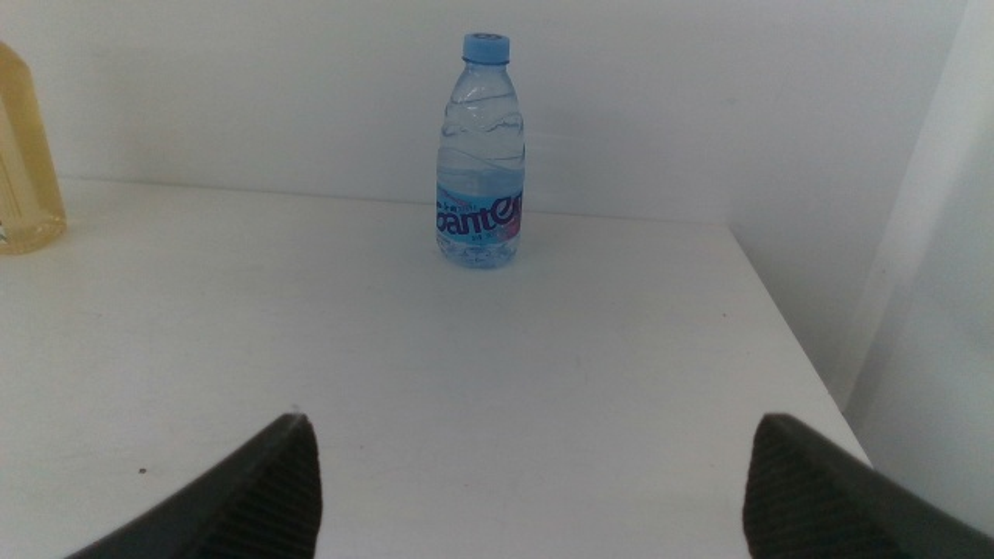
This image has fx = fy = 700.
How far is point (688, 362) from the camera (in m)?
0.45
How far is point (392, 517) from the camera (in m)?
0.32
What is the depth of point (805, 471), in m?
0.10
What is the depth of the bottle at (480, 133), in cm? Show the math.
Real size ≈ 16.8 cm
Opposite edges: (480, 33), (480, 267)
Apparent size = 267 - 33 = 234 px
Distance from the camera = focal length × real size / apparent size = 700 × 16.8 / 234 = 50.3 cm
